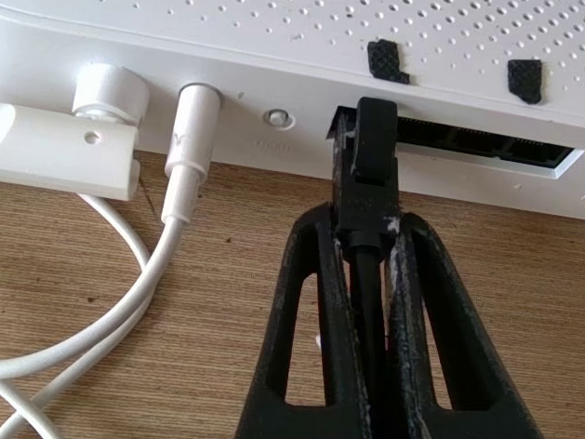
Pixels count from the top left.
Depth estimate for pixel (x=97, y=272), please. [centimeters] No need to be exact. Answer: 14
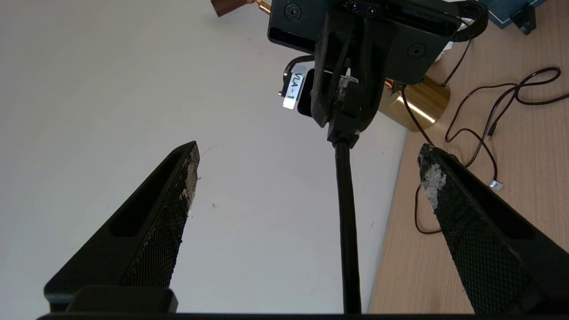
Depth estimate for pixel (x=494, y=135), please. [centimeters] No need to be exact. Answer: 45
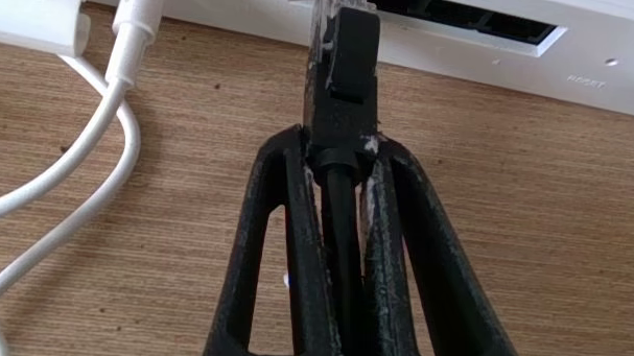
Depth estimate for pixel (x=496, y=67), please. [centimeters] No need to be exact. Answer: 15
